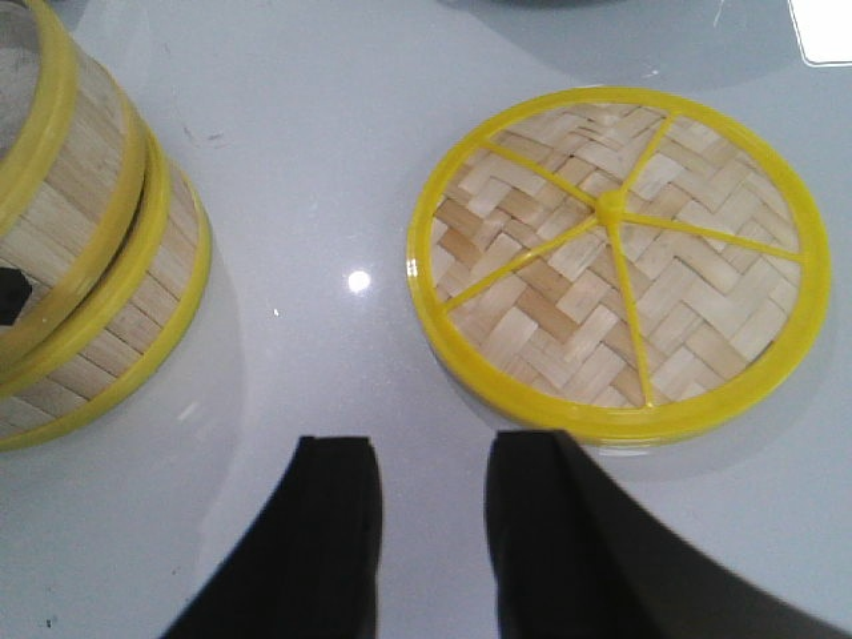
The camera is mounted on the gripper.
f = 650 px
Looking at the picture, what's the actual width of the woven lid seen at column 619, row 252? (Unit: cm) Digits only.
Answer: 21.6
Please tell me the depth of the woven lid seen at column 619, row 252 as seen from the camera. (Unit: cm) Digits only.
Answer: 33.2
